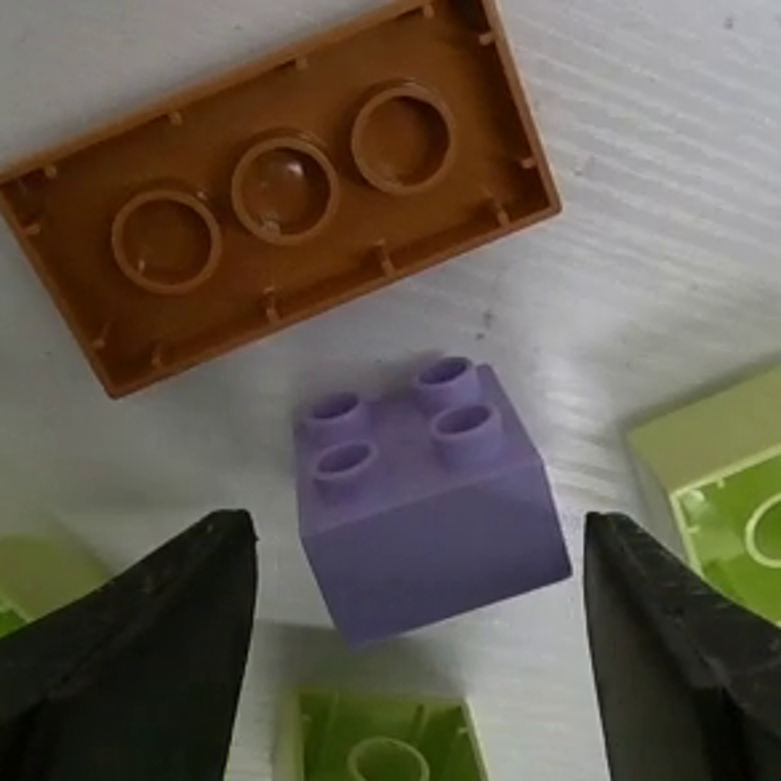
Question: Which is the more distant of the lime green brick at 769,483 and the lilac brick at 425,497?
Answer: The lime green brick

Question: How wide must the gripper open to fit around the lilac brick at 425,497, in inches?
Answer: About 1.2 in

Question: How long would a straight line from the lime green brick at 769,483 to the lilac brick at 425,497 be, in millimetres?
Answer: About 55 mm

